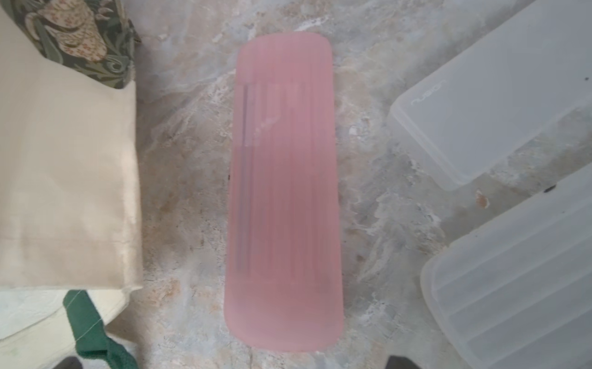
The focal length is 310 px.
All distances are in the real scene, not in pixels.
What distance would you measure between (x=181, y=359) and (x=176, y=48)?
248 mm

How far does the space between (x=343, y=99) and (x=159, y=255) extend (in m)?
0.185

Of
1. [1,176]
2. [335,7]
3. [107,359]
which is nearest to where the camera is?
[1,176]

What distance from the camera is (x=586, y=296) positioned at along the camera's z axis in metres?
0.220

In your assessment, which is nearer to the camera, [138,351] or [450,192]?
[138,351]

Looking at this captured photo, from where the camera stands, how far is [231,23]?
0.285 meters

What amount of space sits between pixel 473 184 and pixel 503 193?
0.018 m

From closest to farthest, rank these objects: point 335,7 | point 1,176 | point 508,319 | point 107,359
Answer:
point 1,176
point 107,359
point 508,319
point 335,7

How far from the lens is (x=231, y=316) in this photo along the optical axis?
207 mm

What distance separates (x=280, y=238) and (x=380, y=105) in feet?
0.412

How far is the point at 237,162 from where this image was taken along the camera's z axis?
242 mm

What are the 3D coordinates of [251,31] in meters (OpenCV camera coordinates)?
(-0.042, -0.130, 0.282)

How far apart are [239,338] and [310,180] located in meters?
0.116

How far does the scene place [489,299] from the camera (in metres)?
0.214

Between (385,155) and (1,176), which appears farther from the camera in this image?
(385,155)

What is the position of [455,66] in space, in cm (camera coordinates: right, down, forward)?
(11.5, -8.2, 26.2)

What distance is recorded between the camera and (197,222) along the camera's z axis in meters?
0.230

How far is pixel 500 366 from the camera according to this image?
207 mm

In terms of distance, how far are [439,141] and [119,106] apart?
223mm

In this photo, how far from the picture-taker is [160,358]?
201 millimetres

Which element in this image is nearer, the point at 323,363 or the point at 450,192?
the point at 323,363

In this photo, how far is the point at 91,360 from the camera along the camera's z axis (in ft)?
0.651

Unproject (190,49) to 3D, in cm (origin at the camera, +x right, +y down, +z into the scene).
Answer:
(-10.0, -11.7, 27.7)
